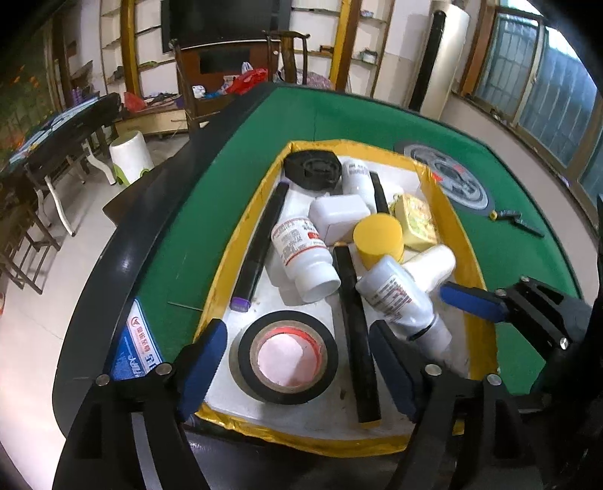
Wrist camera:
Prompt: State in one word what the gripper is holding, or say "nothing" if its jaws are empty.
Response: Nothing

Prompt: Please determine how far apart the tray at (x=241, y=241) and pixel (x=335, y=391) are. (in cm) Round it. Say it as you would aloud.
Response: Twelve centimetres.

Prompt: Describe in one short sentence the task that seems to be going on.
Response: The gripper seems to be reaching over a container of small items to pick one up.

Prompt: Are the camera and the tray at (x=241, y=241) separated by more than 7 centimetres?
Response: Yes.

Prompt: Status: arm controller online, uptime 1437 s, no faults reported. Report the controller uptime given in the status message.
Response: 1437 s

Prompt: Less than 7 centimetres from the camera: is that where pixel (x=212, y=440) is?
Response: No.

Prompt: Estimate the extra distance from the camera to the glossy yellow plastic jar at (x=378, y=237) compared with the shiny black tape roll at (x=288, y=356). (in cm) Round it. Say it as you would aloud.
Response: Two centimetres.

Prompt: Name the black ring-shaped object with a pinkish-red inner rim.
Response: Roll of tape

